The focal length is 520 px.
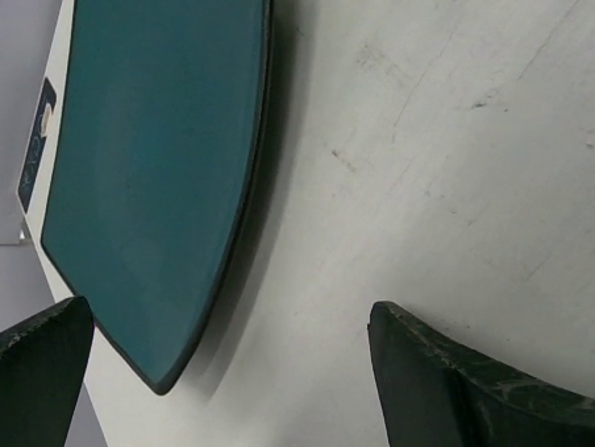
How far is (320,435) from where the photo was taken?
6.77 inches

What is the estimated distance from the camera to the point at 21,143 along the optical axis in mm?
410

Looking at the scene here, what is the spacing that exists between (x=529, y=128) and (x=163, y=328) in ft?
0.498

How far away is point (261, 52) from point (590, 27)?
0.298 feet

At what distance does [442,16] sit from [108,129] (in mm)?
177

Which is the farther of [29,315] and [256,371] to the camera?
[29,315]

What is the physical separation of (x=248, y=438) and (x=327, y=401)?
4.8 cm

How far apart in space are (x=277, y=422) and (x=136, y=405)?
0.382 feet

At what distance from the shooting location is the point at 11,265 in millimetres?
432

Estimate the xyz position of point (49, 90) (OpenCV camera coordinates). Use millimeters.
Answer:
(-186, -100, 378)

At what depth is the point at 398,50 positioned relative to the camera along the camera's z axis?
0.158 m

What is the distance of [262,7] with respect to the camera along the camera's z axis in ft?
0.557

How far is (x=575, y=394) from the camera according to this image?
8.3 centimetres

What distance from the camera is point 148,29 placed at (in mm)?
232

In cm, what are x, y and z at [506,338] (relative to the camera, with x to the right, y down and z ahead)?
(5.1, 2.8, 13.0)

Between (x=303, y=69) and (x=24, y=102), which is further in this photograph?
(x=24, y=102)

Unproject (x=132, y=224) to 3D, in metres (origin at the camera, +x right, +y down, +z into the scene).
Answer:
(-0.079, 0.001, 0.241)

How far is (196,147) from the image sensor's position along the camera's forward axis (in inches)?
7.99

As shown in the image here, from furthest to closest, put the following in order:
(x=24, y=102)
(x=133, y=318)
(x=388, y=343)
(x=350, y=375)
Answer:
(x=24, y=102) → (x=133, y=318) → (x=350, y=375) → (x=388, y=343)

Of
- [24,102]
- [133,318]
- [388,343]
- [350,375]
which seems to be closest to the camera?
[388,343]

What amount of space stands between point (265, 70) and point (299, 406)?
115 millimetres

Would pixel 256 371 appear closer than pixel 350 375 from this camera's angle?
No

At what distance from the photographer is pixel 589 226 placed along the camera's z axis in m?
0.119
